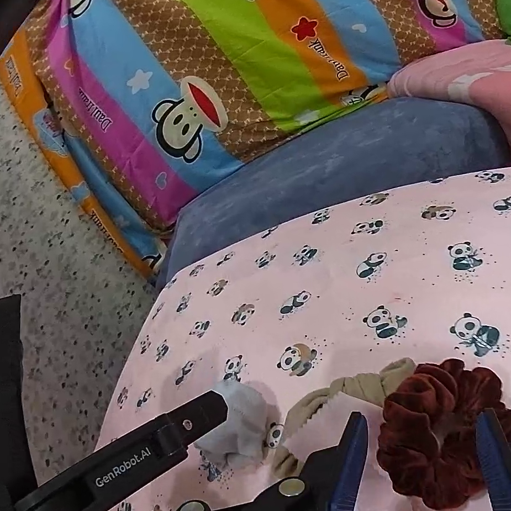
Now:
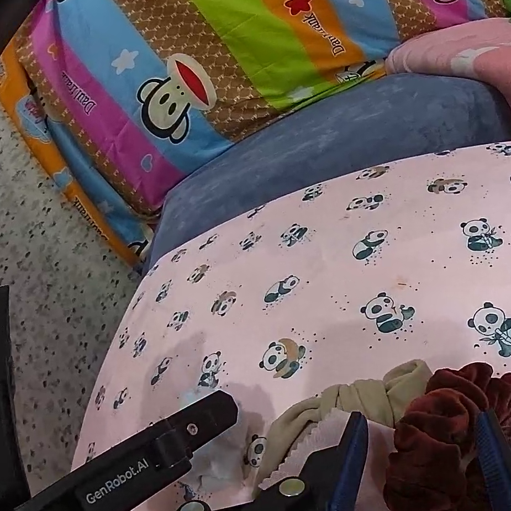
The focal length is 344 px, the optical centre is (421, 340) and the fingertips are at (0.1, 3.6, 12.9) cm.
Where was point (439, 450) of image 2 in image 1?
[413, 418]
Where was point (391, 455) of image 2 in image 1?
[381, 425]
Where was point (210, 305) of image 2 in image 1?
[230, 316]
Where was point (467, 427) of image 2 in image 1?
[435, 401]
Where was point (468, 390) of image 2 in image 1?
[440, 376]
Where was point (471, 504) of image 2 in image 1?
[443, 462]
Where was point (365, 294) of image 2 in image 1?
[367, 306]
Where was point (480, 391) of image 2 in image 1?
[452, 378]
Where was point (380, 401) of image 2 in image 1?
[376, 389]
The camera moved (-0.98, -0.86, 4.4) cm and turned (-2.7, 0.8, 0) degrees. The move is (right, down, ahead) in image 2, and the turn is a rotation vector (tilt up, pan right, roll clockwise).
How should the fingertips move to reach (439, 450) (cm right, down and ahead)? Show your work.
In image 1: (413, 418)
Lens distortion: small
Corrected for the turn = (413, 418) rotated by (2.7, -0.8, 0) degrees = (408, 401)
Disparity in y = 401 - 450 = -49 px
Pixels from centre = 401 - 340 = 61 px
Depth = (focal length * move down - pixels from centre * move ahead) / disparity = (344 * (-0.86) - 61 * 4.4) / (-49) = (-295.84 - 268.4) / (-49) = -564.24 / (-49) = 11.5 cm
Right of the camera = (x - centre x) * depth / focal length = (439 - 421) * 11.5 / 344 = 0.6 cm
Down from the camera = (y - centre y) * depth / focal length = (450 - 340) * 11.5 / 344 = 3.7 cm
Offset = (right, down, depth) - fingertips = (0.6, 3.7, 11.5) - (0.1, 3.6, 12.9) = (0.5, 0.1, -1.4) cm
Between the fingers? yes
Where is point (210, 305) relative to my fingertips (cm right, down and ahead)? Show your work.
In image 1: (230, 316)
Lens distortion: too large to triangulate
Depth by eye: about 28.1 cm
Right of the camera: about -20.0 cm
Down from the camera: about -3.3 cm
Offset = (right, down, depth) - fingertips = (-20.0, -3.3, 28.1) - (0.1, 3.6, 12.9) = (-20.1, -6.9, 15.2) cm
Between the fingers? no
